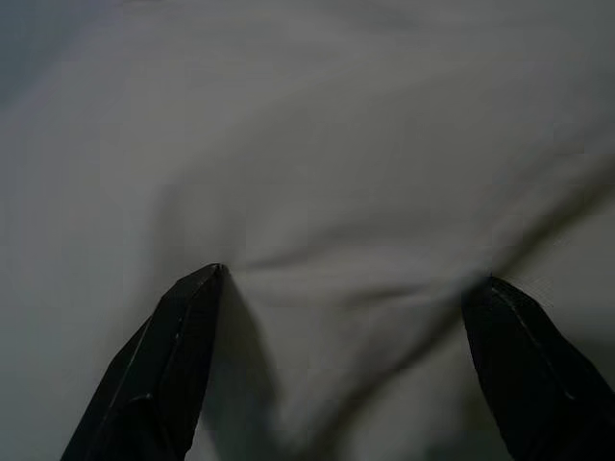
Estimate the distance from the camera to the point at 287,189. 11.8 cm or so.
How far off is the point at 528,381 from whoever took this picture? Around 7.5 cm.
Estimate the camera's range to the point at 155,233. About 11.8 cm.
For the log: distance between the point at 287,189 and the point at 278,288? Roughly 3.0 cm.
